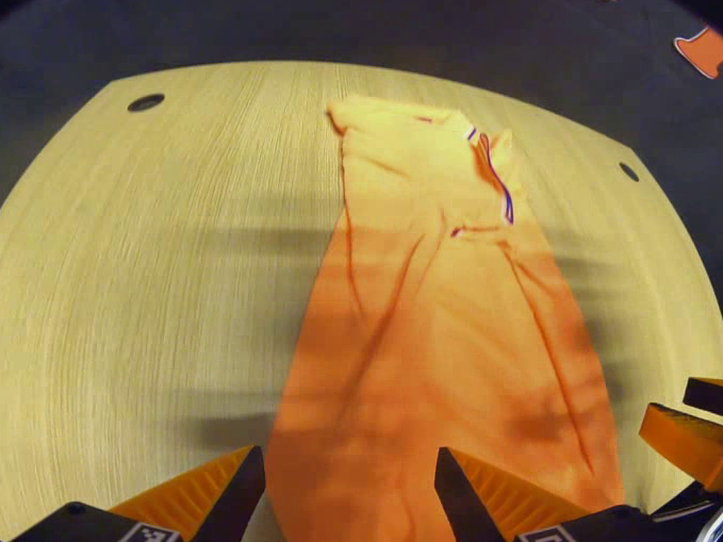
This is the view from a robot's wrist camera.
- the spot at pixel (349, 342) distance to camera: 23.1 centimetres
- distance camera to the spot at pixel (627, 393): 24.8 centimetres
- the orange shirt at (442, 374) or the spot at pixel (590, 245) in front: the orange shirt at (442, 374)
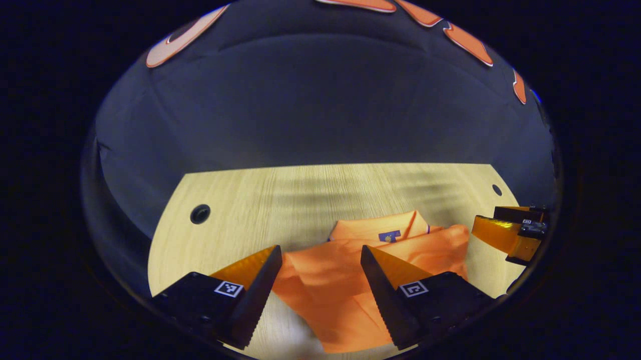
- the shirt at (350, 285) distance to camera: 17.8 centimetres
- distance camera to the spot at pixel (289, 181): 34.9 centimetres
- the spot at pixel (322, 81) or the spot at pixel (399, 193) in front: the spot at pixel (322, 81)
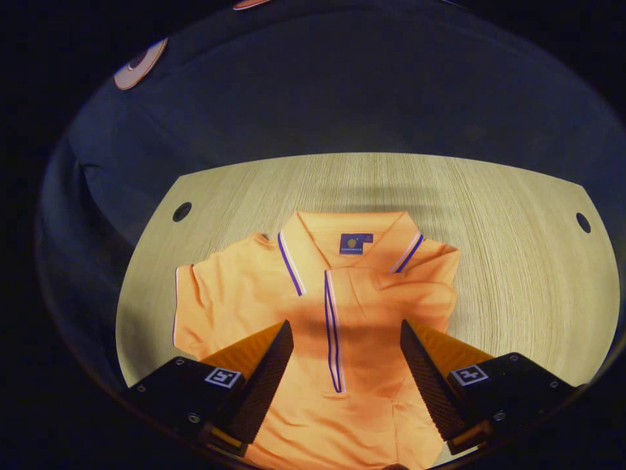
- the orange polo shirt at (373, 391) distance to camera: 14.5 centimetres
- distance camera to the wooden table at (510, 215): 21.2 centimetres
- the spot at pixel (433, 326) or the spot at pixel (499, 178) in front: the spot at pixel (433, 326)
